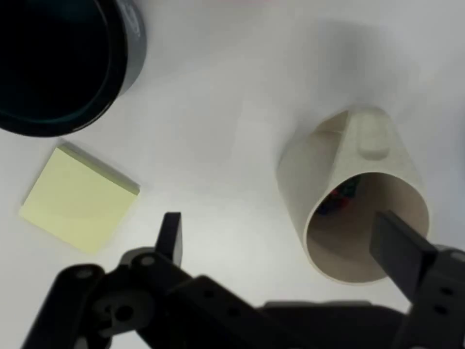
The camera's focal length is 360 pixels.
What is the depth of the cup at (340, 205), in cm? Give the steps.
Actual size: about 7.6 cm
Endpoints: (295, 228), (415, 168)
Apparent size = sqrt((415 - 295)^2 + (228 - 168)^2) = 134 px
Distance from the camera = focal length * actual size / apparent size = 360 * 7.6 / 134 = 20.4 cm
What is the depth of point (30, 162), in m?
0.307
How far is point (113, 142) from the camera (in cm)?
29.9
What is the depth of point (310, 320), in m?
0.091
